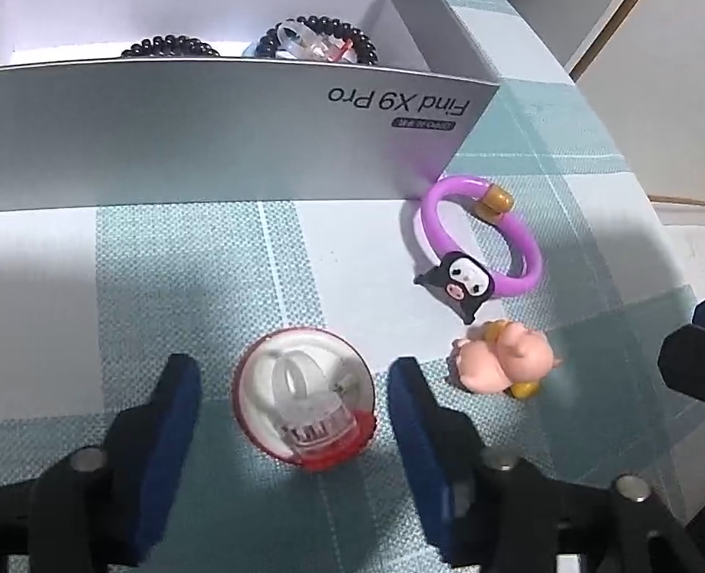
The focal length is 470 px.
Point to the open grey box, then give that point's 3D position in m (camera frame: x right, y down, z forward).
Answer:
[176,130], at (-0.049, -0.044, 0.121)

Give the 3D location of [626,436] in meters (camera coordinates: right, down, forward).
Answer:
(0.116, 0.063, 0.167)

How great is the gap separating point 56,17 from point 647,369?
0.31m

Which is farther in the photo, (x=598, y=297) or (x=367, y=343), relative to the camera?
(x=598, y=297)

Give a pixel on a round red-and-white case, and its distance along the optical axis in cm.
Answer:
(303, 407), 13.0 cm

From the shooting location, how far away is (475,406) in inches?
6.02

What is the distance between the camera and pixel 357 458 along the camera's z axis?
0.13 meters

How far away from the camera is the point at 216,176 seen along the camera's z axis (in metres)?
0.14

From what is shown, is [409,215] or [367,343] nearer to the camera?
[367,343]

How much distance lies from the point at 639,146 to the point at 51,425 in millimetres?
763

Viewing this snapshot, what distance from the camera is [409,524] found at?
0.13 meters

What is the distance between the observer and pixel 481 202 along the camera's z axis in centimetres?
18.3

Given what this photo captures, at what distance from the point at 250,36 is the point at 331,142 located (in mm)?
96

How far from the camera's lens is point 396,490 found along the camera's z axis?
0.437 feet

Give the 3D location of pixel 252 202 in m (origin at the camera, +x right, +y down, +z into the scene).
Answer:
(-0.035, -0.029, 0.161)

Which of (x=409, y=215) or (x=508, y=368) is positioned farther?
(x=409, y=215)

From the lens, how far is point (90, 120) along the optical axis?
0.11 m

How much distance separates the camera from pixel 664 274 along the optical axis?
219mm

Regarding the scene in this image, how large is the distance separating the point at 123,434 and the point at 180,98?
8.4 cm

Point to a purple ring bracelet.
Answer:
(475, 238)
